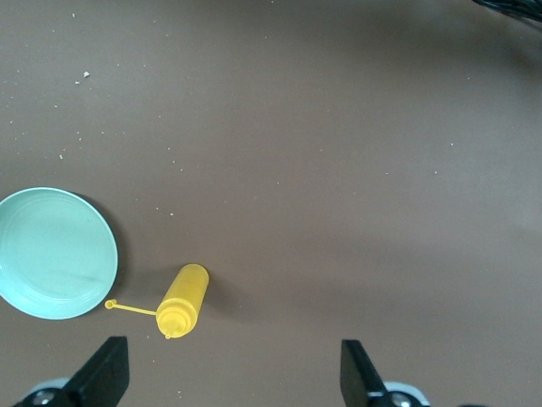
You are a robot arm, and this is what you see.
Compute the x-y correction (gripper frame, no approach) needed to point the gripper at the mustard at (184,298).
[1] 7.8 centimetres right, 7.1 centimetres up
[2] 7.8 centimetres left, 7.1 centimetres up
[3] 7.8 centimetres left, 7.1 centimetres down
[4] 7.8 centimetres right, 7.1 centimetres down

[3]

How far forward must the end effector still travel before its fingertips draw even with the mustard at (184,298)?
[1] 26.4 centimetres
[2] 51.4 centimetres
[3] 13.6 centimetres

[1]

